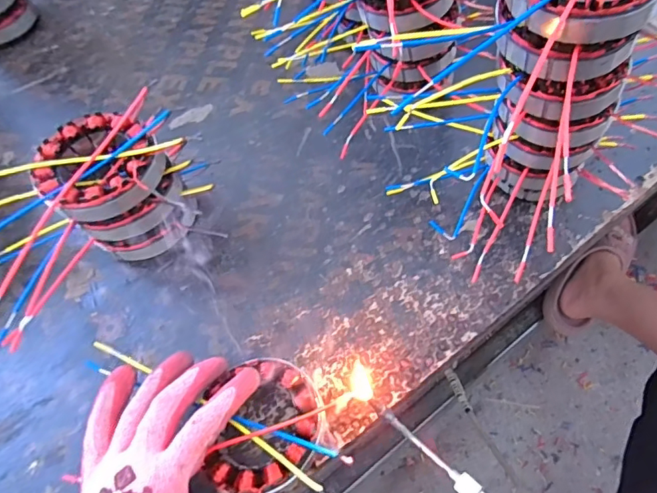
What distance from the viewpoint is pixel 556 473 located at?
2.622ft

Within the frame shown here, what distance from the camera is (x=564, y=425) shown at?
82.8 cm

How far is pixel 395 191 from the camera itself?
439 mm

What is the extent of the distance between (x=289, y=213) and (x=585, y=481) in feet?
2.320

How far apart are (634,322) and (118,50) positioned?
72.2cm

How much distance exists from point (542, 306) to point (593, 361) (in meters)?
0.212

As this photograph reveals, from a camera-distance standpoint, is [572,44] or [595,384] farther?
[595,384]

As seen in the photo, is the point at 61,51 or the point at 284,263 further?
the point at 61,51

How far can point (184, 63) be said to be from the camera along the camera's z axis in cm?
58.3

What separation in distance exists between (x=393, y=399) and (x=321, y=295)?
0.340ft

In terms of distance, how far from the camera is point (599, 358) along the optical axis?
0.860 metres

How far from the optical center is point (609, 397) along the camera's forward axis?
0.831 metres

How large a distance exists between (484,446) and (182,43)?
77.4cm

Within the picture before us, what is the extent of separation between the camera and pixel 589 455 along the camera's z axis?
803mm

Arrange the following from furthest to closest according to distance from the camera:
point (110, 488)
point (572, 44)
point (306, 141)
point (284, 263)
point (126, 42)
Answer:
point (126, 42), point (306, 141), point (284, 263), point (110, 488), point (572, 44)

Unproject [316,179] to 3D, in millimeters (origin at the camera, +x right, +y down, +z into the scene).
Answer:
(-8, -65, 479)

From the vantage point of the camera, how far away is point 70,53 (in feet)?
2.008

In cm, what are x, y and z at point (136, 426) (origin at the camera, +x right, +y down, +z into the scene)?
(-11.3, 10.9, 33.7)

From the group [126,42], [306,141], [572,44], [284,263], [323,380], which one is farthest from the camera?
[126,42]

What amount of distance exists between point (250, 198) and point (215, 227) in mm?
41

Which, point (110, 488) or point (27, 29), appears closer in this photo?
point (110, 488)

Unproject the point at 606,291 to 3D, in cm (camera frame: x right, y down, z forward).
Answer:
(40.0, 6.5, 65.4)

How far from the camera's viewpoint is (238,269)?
17.77 inches
